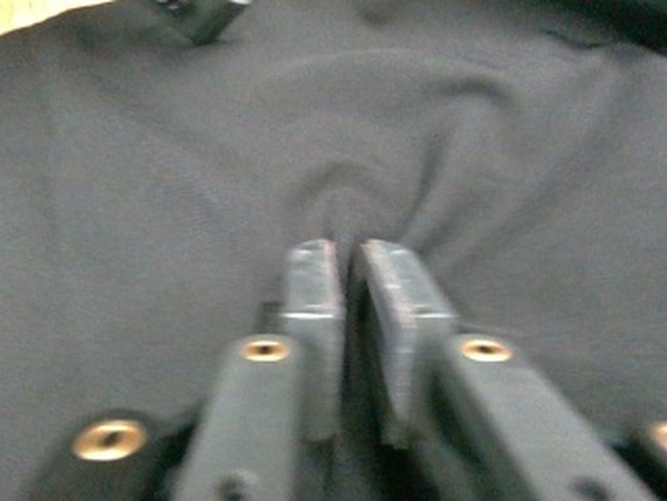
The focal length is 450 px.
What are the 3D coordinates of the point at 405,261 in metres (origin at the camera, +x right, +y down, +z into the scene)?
(0.014, 0.002, 0.092)

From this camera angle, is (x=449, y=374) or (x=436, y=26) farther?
(x=436, y=26)

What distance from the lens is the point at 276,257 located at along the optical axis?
0.121 m

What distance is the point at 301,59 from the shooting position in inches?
6.86

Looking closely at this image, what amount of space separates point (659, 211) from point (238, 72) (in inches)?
5.83

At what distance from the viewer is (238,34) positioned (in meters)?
0.182

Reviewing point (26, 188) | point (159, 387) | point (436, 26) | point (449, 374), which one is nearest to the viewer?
point (449, 374)

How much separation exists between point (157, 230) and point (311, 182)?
0.048 metres

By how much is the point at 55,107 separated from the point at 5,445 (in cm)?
12.3

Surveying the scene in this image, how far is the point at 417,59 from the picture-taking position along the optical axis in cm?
17.1

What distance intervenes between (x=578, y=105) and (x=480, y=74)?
36mm

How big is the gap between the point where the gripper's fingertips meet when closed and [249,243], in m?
0.030

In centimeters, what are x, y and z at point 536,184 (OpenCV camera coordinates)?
(6.2, -2.0, 14.2)

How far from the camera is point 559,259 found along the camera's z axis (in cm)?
12.4

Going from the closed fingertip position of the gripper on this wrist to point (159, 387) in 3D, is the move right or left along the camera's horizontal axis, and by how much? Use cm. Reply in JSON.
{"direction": "left", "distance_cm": 4.0}

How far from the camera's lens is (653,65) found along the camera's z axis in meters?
0.179

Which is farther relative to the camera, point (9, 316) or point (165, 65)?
point (165, 65)

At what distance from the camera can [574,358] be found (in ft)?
0.340

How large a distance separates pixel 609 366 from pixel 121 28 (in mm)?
205

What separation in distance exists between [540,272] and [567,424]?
0.231ft

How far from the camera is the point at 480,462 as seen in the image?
0.058 m

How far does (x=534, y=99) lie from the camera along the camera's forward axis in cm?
16.7

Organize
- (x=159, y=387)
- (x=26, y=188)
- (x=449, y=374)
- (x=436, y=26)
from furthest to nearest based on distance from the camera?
(x=436, y=26), (x=26, y=188), (x=159, y=387), (x=449, y=374)

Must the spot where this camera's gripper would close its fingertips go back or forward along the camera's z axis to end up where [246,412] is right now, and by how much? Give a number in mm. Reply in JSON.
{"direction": "back", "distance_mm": 56}

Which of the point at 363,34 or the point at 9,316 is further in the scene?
the point at 363,34

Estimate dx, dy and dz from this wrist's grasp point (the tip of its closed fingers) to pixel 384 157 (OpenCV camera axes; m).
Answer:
(0.014, -0.037, 0.038)

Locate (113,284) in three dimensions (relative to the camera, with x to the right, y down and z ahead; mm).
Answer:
(-56, 9, 113)
